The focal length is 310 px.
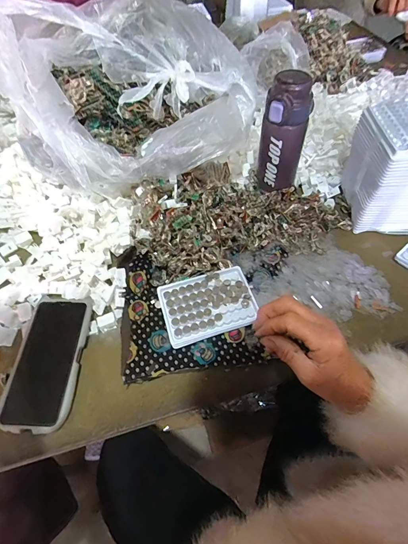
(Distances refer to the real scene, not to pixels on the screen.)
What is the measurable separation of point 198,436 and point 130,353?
692 millimetres

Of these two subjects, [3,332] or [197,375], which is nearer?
[197,375]

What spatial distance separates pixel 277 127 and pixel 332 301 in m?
0.27

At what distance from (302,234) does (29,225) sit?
1.548 ft

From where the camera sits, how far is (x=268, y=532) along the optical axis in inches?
10.58

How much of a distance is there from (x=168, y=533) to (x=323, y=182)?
64.5 centimetres

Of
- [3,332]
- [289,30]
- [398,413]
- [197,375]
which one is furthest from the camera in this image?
[289,30]

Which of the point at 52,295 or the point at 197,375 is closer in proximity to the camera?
the point at 197,375

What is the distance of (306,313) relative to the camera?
12.37 inches

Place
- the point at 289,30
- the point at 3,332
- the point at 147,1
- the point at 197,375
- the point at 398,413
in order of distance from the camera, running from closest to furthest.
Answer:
1. the point at 398,413
2. the point at 197,375
3. the point at 3,332
4. the point at 147,1
5. the point at 289,30

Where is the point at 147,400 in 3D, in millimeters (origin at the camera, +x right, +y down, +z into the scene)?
(-71, 162, 385)

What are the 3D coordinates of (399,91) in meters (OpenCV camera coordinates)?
(0.465, -0.431, 0.732)

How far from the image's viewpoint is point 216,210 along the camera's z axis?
51.4cm

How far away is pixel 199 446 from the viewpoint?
96.7 cm

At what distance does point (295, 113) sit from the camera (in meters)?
0.46

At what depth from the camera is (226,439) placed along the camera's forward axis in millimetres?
734

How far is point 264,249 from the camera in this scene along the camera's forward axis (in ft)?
1.66

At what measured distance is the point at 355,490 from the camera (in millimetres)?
267

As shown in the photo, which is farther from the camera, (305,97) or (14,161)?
(14,161)

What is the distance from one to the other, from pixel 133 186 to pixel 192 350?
0.28 m

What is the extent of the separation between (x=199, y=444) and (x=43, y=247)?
2.555ft

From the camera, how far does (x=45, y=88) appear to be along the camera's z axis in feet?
1.55

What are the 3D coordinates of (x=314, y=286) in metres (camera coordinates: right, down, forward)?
(0.165, 0.022, 0.460)
